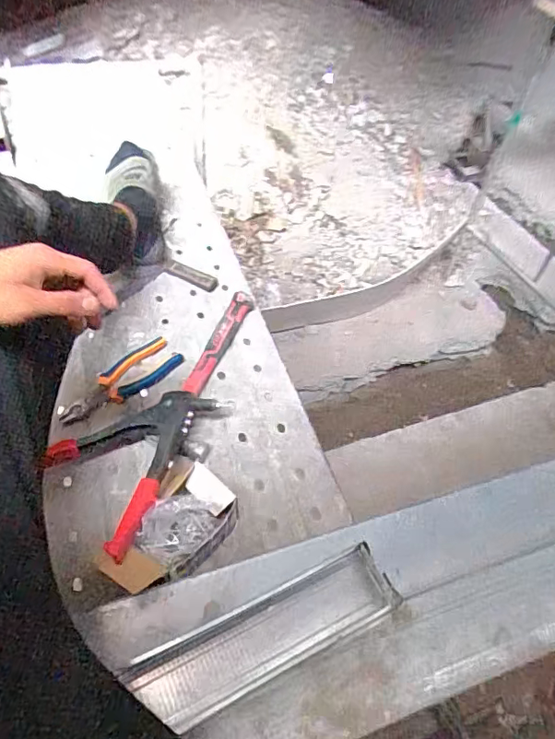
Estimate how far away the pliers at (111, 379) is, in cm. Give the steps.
Opposite edges: (60, 422), (181, 353)
Actual span across the line of sight ~ 21.8 cm
Span in pixels = sqrt((181 - 60)**2 + (422 - 353)**2) = 139 px
Focal length ~ 510 px
Depth = focal length * actual span / span in pixels = 510 * 21.8 / 139 = 80.0 cm
